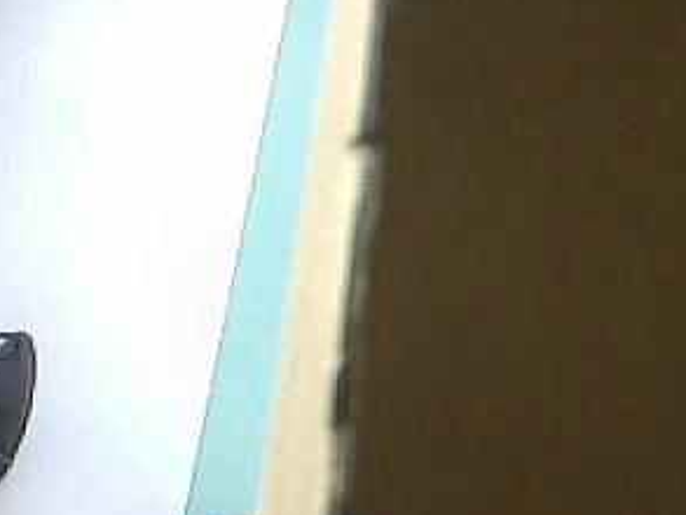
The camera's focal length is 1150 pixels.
Question: Is it the surface at (239, 64) or the surface at (80, 237) that's closer to the camera? Reply in plain English.
Answer: Should be the surface at (239, 64).

Question: Of the two, the surface at (92, 162) and the surface at (272, 321), which is closest to the camera? Reply in plain English.
Answer: The surface at (272, 321).

Question: The surface at (80, 237) from the surface at (172, 193), distance? Reply in plain English.
Answer: 0.46 m or so.

Question: Tell me the distance between the camera and the surface at (172, 193). Reply in plain English.
Answer: Maybe 2.67 m.

Question: What distance separates the surface at (129, 106) from the camera? Reply in plain English.
Answer: 2.97 m from the camera.

Question: Where along the depth axis is the surface at (284, 183), counting from the camera? Reply in plain English.
Answer: It's 0.60 m away.

